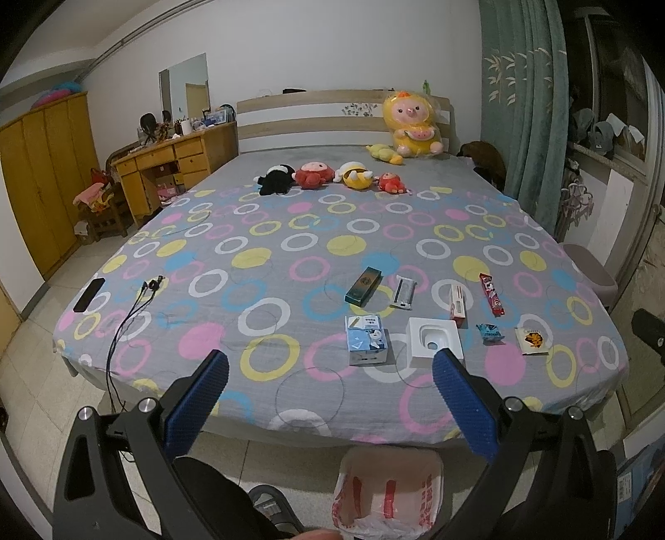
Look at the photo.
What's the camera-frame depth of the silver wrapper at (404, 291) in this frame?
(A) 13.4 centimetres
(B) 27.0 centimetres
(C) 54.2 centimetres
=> C
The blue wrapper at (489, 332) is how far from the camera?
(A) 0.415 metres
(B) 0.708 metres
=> A
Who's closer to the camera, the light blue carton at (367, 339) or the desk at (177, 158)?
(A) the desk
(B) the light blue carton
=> B
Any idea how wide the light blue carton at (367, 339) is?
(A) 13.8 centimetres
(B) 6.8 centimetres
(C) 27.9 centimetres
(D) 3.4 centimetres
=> B
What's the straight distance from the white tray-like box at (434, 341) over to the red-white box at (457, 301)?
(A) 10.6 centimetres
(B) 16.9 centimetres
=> A
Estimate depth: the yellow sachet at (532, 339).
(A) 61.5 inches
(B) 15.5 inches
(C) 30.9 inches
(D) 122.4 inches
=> B
